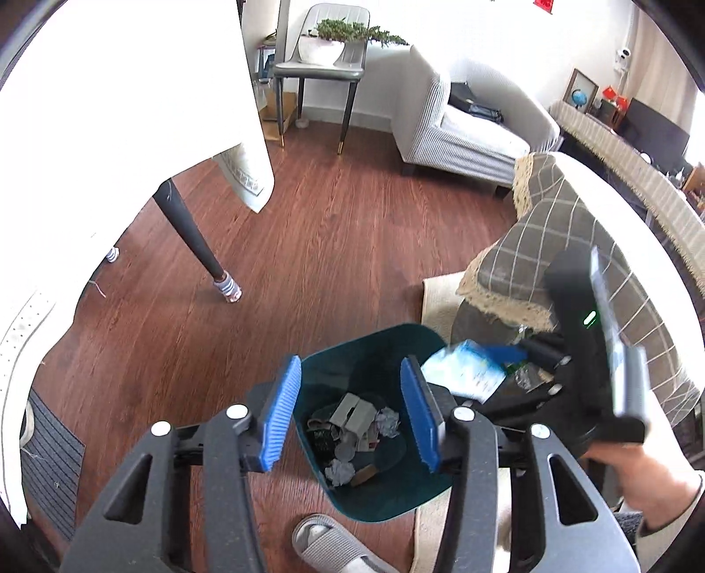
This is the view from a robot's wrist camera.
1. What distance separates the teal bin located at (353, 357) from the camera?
38.3 centimetres
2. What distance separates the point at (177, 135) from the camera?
21.7 centimetres
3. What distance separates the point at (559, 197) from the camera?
23.5 centimetres
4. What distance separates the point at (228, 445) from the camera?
6.1 centimetres
